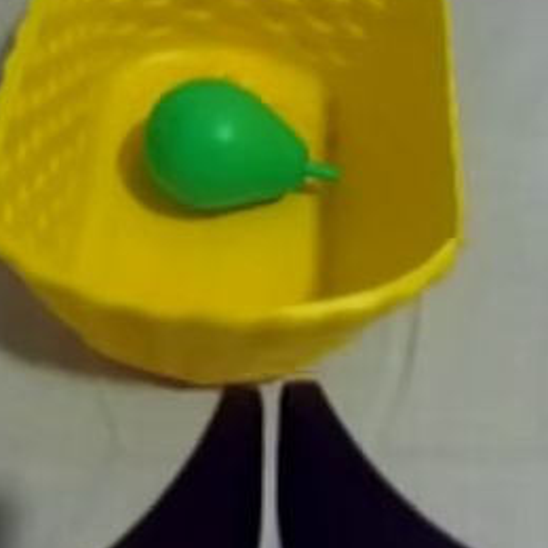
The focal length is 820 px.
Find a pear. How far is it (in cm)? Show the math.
Position in the image: (224, 146)
Edges: (161, 97), (268, 201)
Size in the image = √((268 - 161)² + (201 - 97)²) = 149 px
Actual size ≈ 7.7 cm
Depth = focal length · actual size / size in the image = 820 · 7.7 / 149 = 42.4 cm
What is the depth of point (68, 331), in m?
0.395
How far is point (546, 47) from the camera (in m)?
0.528
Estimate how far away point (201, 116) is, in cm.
39.0
